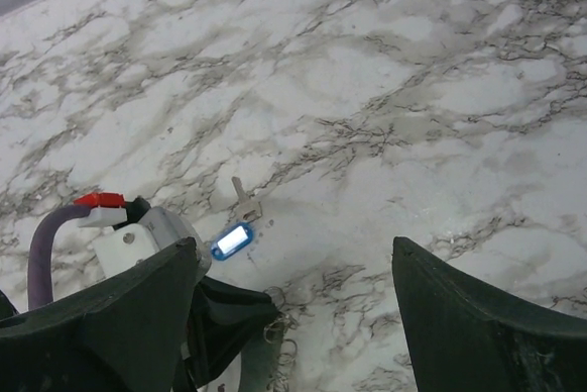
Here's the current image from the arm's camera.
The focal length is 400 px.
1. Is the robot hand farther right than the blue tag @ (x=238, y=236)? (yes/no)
yes
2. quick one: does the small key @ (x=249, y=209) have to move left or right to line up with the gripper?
right
